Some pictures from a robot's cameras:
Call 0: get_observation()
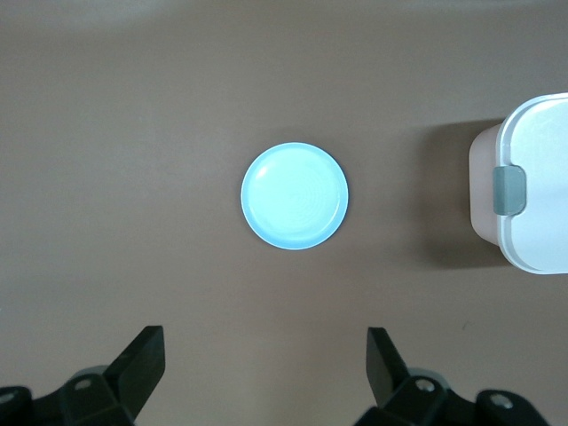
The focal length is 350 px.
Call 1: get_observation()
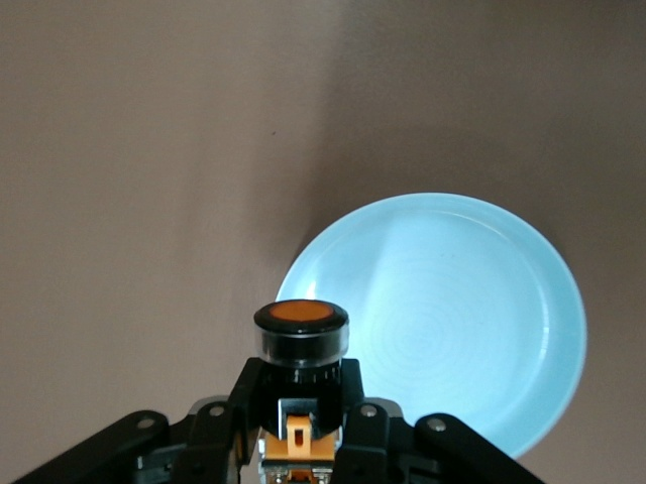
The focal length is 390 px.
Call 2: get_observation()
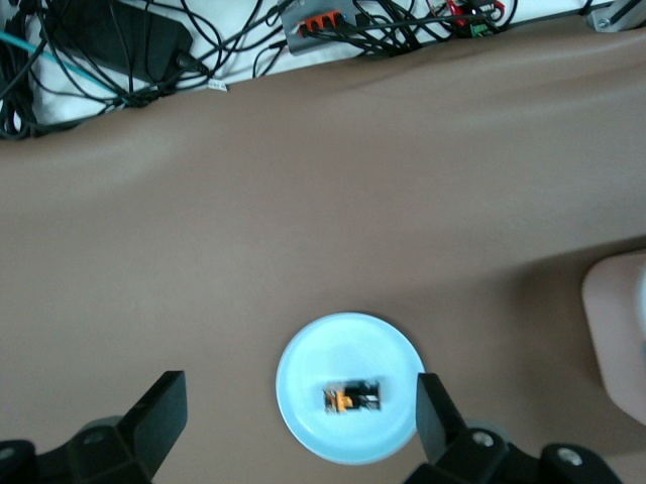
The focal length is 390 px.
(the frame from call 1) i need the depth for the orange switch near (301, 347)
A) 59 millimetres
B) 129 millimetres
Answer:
B
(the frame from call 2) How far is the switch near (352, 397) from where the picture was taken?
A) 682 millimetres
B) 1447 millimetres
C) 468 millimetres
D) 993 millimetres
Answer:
C
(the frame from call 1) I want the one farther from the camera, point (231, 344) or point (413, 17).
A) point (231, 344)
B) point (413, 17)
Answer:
A
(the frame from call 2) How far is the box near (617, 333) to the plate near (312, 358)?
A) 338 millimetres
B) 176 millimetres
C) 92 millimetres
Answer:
A
